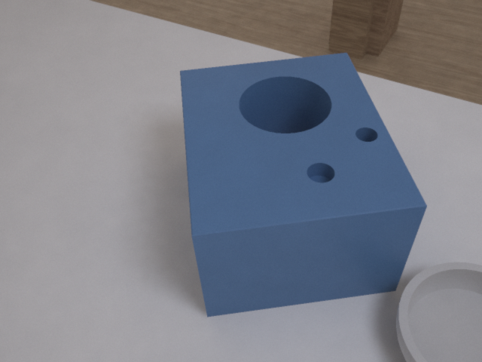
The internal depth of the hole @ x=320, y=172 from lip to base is 8 millimetres.
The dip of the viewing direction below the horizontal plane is 47°.
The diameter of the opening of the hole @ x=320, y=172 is 12 millimetres.
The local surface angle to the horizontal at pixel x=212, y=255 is 90°.
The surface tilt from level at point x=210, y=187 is 0°.
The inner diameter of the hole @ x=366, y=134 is 10 millimetres.
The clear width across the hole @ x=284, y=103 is 47 millimetres.
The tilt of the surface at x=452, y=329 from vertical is 90°.
